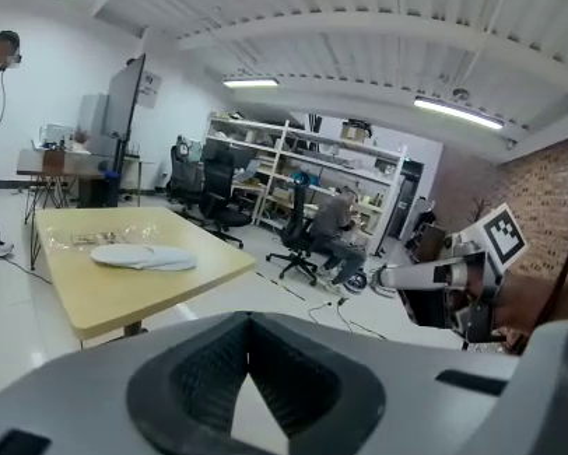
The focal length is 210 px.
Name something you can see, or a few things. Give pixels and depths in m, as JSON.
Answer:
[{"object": "slippers", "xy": [143, 259], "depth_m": 0.468}]

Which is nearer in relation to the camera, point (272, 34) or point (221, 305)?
point (221, 305)

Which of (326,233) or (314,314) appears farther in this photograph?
(326,233)

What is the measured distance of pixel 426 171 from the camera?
7338 mm

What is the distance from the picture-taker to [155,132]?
3.13 m

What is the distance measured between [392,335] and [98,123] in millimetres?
4200

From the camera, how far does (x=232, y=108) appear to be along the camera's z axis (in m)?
4.68

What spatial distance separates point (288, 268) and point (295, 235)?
1.312 feet

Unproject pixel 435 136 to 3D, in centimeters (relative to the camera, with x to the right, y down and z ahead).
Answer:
(257.8, -143.6, 305.3)

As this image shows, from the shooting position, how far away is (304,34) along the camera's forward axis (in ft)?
7.07

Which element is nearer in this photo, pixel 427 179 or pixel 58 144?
pixel 58 144

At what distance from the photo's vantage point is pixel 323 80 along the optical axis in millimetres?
3318

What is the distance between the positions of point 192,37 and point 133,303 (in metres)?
4.00

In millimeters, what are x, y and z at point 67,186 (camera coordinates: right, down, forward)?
(-3247, -570, 2155)

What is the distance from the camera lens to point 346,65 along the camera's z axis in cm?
269.5

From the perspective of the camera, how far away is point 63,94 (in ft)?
5.27

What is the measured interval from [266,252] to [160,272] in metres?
2.44

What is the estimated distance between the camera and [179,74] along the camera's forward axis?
9.990 feet
